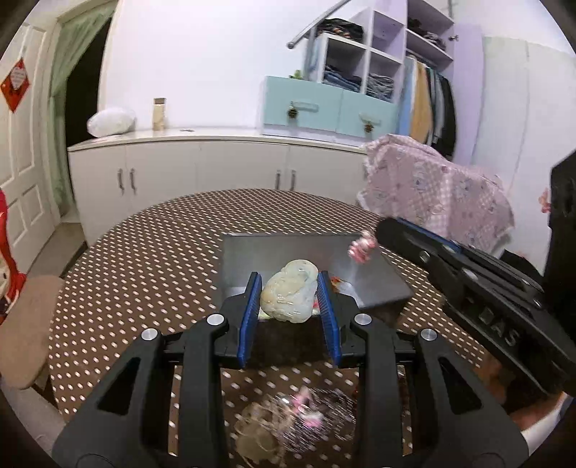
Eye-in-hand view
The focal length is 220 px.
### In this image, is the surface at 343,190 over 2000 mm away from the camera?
no

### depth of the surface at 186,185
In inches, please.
35.8 in

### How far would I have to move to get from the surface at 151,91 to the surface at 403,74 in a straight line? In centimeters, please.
150.7 cm

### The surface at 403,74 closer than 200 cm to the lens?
yes

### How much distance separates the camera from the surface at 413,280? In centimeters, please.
26.0 cm

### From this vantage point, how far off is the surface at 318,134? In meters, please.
1.037 m

